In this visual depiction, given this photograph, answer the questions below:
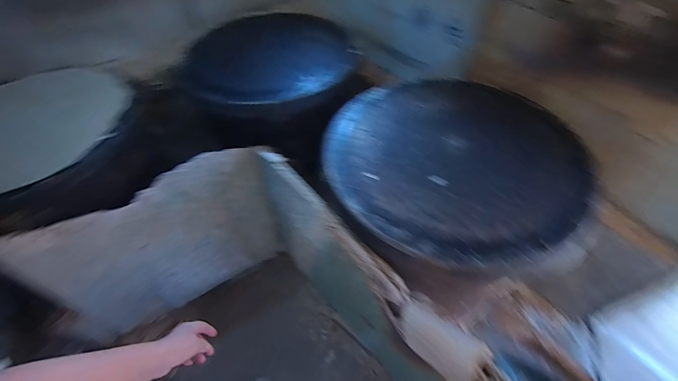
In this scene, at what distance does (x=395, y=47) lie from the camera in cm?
128.3

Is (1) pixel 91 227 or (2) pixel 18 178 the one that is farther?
(2) pixel 18 178

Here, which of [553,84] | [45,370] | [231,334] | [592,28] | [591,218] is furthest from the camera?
[231,334]

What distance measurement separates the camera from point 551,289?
1.255 m

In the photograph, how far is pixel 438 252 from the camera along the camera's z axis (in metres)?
0.604

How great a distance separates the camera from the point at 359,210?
68.5 cm

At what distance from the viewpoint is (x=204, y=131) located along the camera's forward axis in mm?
1177

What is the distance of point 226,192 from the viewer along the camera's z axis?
104.4 cm

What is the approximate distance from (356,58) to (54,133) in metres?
1.065

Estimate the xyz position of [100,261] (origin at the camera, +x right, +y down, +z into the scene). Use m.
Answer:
(-0.734, 0.219, 0.933)

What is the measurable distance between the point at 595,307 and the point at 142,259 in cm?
170.2

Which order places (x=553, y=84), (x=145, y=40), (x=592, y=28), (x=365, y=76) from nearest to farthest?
(x=592, y=28), (x=553, y=84), (x=365, y=76), (x=145, y=40)

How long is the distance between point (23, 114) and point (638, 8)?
5.676 ft

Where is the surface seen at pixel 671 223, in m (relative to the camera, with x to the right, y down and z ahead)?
(0.941, 0.092, 0.860)

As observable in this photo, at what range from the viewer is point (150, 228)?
95.8 centimetres

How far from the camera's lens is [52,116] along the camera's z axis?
98.6 centimetres

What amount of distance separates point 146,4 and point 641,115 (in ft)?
6.157

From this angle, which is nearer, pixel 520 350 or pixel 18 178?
pixel 18 178

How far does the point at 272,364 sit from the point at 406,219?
0.957 meters

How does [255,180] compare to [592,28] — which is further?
[255,180]

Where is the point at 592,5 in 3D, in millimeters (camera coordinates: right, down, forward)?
(642, -469, 768)

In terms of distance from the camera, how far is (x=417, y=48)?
49.33 inches

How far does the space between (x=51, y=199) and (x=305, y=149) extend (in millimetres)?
726
